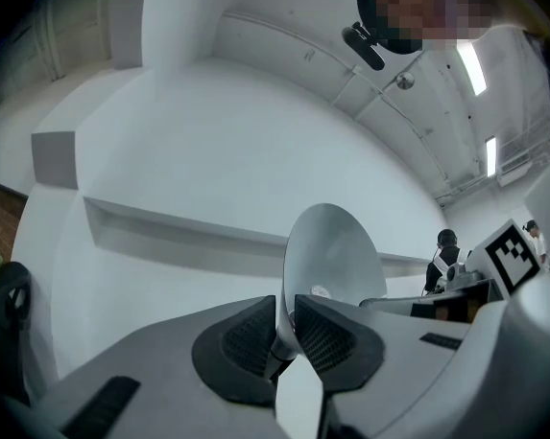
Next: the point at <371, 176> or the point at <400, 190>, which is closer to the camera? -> point at <371, 176>
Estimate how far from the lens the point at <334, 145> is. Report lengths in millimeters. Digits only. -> 948
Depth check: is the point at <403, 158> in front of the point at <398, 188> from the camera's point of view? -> no
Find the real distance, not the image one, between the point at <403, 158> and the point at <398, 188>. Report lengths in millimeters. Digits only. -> 1128
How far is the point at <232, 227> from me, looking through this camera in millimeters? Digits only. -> 482
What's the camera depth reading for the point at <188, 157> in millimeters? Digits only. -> 503
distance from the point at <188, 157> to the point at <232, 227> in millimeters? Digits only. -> 333
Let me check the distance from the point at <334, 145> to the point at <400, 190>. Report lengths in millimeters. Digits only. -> 991
